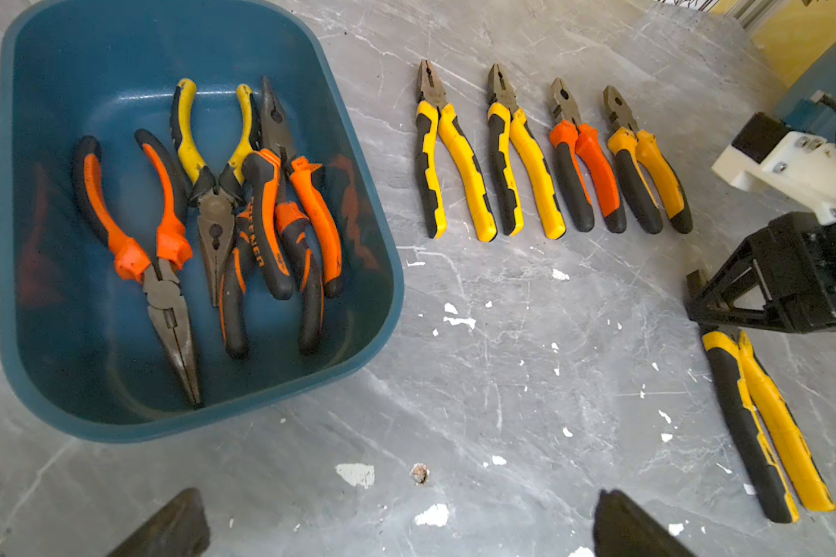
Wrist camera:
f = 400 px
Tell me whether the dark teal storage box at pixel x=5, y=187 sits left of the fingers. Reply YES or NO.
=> YES
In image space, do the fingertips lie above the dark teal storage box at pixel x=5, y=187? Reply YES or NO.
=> NO.
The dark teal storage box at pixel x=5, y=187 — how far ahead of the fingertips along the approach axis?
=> Still 10.6 cm.
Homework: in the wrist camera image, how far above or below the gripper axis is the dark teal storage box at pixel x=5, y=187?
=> Approximately 4.6 cm up.
